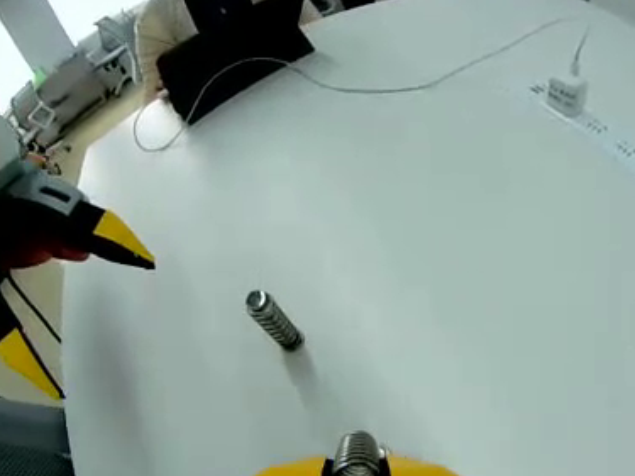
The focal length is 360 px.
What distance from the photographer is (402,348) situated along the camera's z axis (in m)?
0.202

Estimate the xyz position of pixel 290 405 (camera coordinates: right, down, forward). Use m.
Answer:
(-0.018, 0.100, 0.198)

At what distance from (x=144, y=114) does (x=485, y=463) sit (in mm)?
692

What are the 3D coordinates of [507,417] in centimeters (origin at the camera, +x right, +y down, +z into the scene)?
(10.4, 9.7, 15.8)

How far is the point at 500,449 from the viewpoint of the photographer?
148 millimetres

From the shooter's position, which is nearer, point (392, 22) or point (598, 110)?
point (598, 110)

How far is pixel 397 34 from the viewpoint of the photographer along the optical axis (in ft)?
1.623

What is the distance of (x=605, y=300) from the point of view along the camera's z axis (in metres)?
0.177

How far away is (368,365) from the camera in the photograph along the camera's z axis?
0.660 feet

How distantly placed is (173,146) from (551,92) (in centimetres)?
45.7

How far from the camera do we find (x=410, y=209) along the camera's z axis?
266mm

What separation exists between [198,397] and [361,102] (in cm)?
33.1

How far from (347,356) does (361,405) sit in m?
0.032

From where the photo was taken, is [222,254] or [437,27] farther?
[437,27]

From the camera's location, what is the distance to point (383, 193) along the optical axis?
28.3cm

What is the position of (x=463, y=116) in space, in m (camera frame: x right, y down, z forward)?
(0.141, -0.127, 0.324)

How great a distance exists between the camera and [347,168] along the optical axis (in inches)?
12.31

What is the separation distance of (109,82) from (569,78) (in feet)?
14.415

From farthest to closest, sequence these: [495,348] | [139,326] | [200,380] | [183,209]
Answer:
[183,209]
[139,326]
[200,380]
[495,348]

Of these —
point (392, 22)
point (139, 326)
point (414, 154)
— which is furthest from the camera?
point (392, 22)

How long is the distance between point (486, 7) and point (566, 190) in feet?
1.740

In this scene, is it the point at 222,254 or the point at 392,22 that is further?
the point at 392,22

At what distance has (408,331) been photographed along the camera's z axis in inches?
8.16
